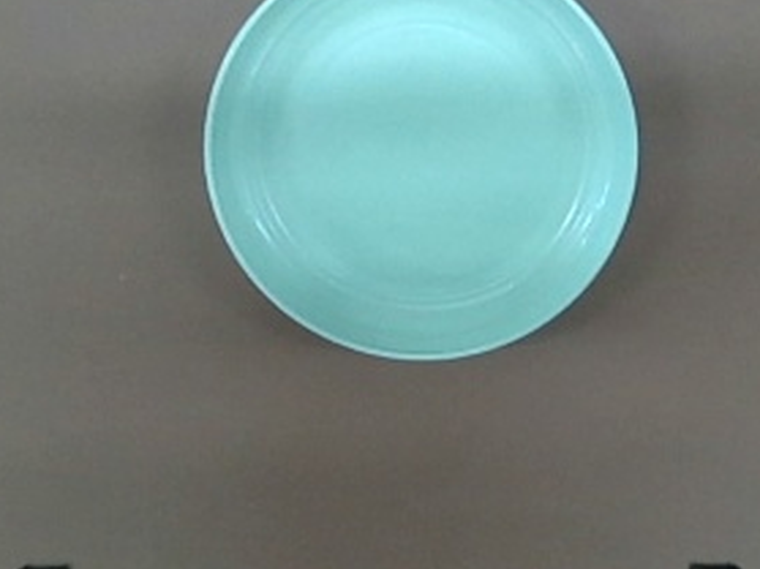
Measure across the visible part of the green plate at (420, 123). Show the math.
Real size ~ 19.5 cm
Edges: (205, 148), (636, 148)
Apparent size = 636 - 205 = 431 px
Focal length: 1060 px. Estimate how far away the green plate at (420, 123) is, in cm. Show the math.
Distance from the camera = focal length * real size / apparent size = 1060 * 19.5 / 431 = 48.0 cm
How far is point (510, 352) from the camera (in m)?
0.531
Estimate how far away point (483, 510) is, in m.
0.553
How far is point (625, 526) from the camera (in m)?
0.557
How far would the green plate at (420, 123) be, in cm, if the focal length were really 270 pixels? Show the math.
Distance from the camera = focal length * real size / apparent size = 270 * 19.5 / 431 = 12.2 cm
